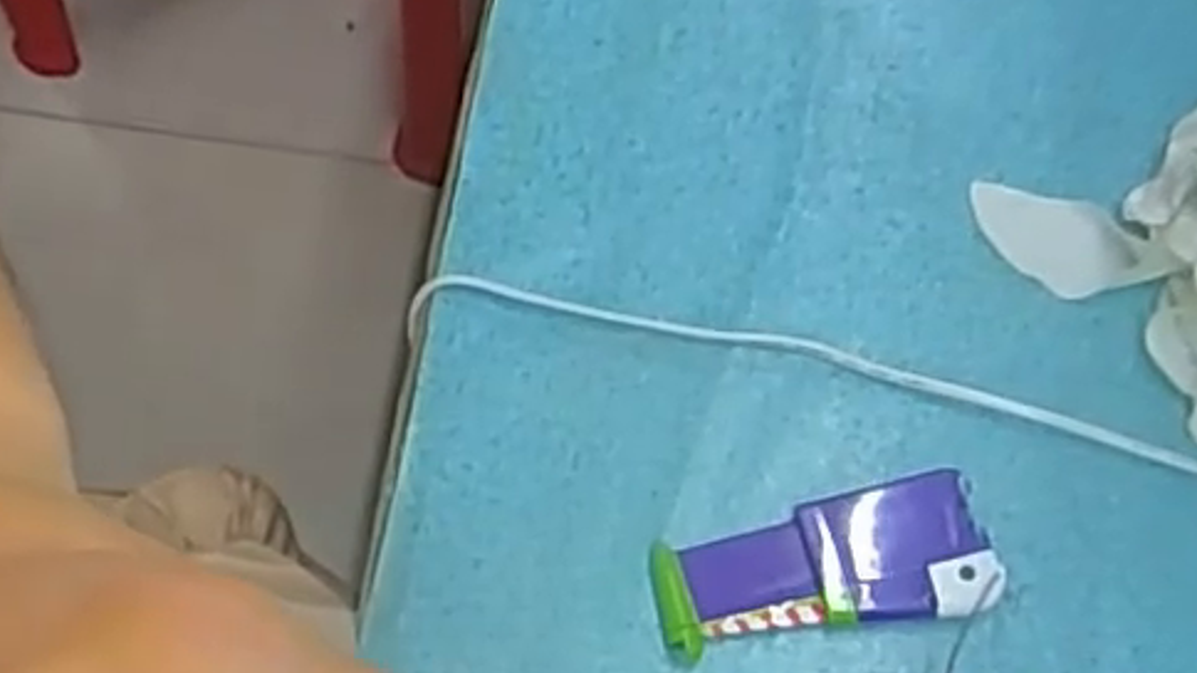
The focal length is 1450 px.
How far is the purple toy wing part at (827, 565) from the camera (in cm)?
51.4
